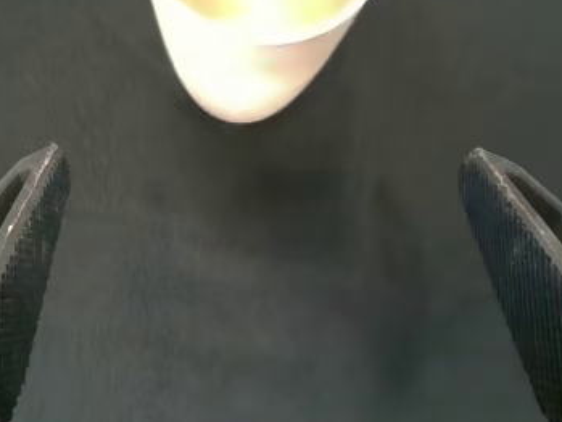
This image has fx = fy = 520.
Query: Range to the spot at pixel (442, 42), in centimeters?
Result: Somewhere near 27.2 cm.
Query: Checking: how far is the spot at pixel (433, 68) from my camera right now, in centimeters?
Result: Depth: 26.8 cm.
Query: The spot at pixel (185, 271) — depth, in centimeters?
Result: It's roughly 22.9 cm from the lens.
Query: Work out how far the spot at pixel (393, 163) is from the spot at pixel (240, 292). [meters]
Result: ~0.095 m
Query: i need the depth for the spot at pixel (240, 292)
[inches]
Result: Approximately 9.1 in.
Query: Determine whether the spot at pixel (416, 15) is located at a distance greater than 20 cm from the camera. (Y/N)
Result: Y
